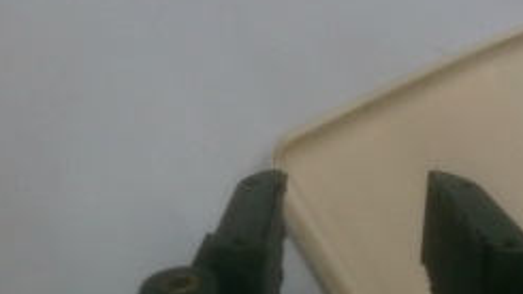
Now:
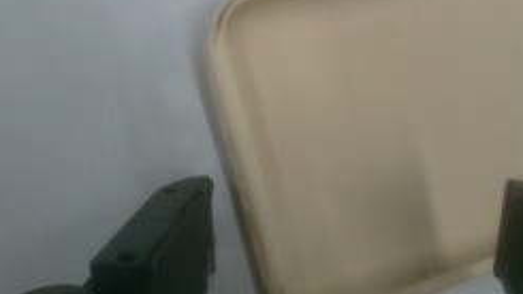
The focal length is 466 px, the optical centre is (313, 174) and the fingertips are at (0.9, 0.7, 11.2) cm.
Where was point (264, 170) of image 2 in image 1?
[328, 241]
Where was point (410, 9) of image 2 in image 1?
[386, 126]
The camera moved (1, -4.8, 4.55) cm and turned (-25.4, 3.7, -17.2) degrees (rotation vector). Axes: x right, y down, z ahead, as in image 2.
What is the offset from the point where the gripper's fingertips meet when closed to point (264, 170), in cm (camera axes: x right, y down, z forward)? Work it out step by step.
Match in image 1: (328, 241)
Lens distortion: small
Without the rotation = (328, 241) rotated by (25.4, -3.7, 17.2) degrees = (309, 30)
Parallax in y = 30 - 170 = -140 px
Pixels from centre = 30 - 174 = -144 px
Depth = (focal length × move down - pixels from centre × move ahead) / parallax = (466 × (-4.8) - (-144) × 4.55) / (-140) = (-2236.8 - (-655.2)) / (-140) = -1581.6 / (-140) = 11.3 cm
Right of the camera = (x - centre x) × depth / focal length = (264 - 313) × 11.3 / 466 = -1.2 cm
Down from the camera = (y - centre y) × depth / focal length = (170 - 174) × 11.3 / 466 = -0.1 cm
Offset = (right, down, depth) - fingertips = (-1.2, -0.1, 11.3) - (0.9, 0.7, 11.2) = (-2.1, -0.8, 0.1) cm
Between the fingers? maybe
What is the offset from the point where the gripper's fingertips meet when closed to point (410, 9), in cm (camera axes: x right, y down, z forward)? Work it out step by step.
Match in image 1: (386, 126)
Lens distortion: small
Without the rotation = (386, 126) rotated by (25.4, -3.7, 17.2) degrees = (410, -79)
Parallax in y = -79 - 9 = -88 px
Pixels from centre = -79 - 174 = -253 px
Depth = (focal length × move down - pixels from centre × move ahead) / parallax = (466 × (-4.8) - (-253) × 4.55) / (-88) = (-2236.8 - (-1151.15)) / (-88) = -1085.65 / (-88) = 12.3 cm
Right of the camera = (x - centre x) × depth / focal length = (410 - 313) × 12.3 / 466 = 2.6 cm
Down from the camera = (y - centre y) × depth / focal length = (9 - 174) × 12.3 / 466 = -4.4 cm
Offset = (right, down, depth) - fingertips = (2.6, -4.4, 12.3) - (0.9, 0.7, 11.2) = (1.7, -5.1, 1.1) cm
Between the fingers? no
